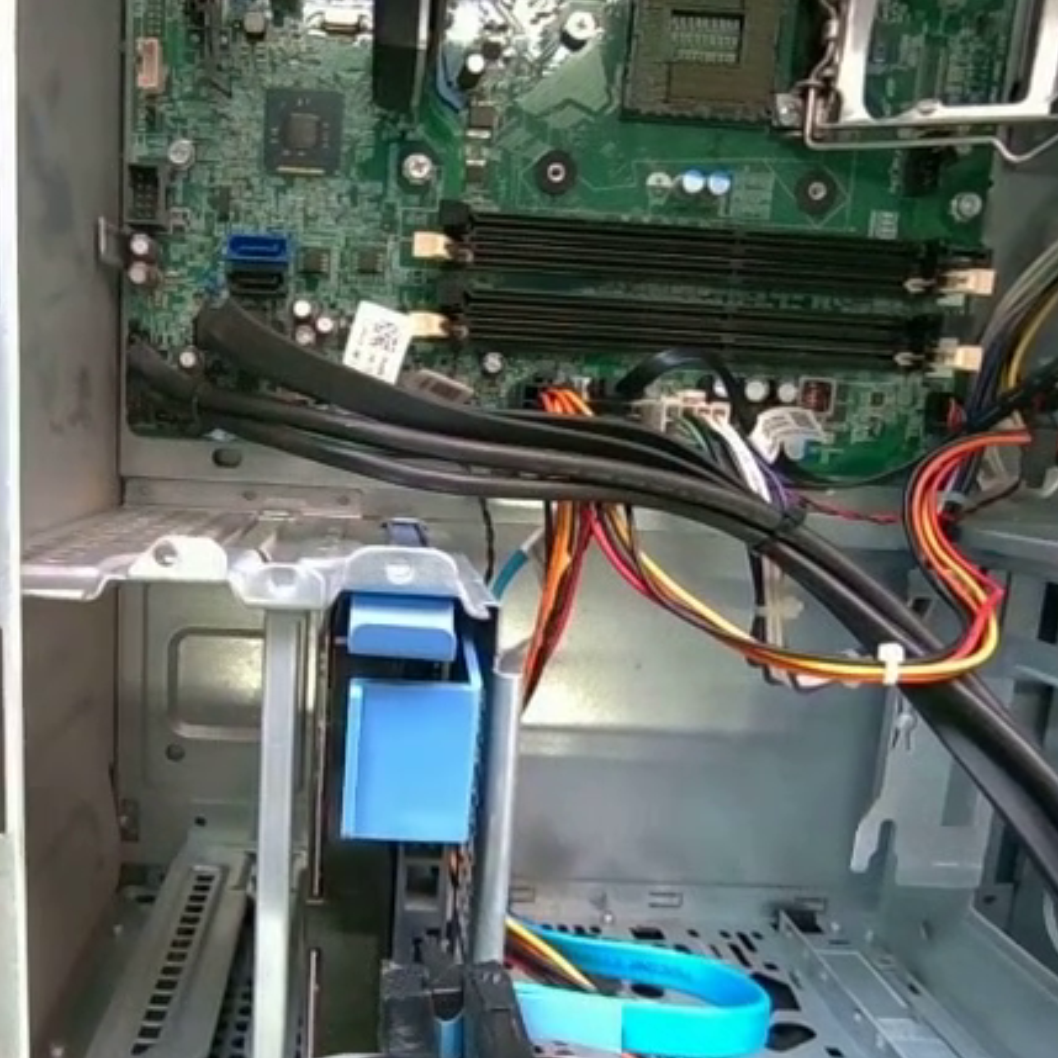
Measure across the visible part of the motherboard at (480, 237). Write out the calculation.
Actual size ≈ 24.2 cm
Edges: (127, 237), (980, 237)
Apparent size = 980 − 127 = 853 px
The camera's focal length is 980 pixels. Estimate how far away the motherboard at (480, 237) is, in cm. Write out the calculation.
Depth = focal length × actual size / apparent size = 980 × 24.2 / 853 = 27.8 cm
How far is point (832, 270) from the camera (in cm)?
27.4
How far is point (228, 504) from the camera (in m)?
0.295
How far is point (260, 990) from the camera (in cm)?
16.7
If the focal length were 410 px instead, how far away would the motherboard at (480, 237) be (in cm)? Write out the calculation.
Depth = focal length × actual size / apparent size = 410 × 24.2 / 853 = 11.6 cm
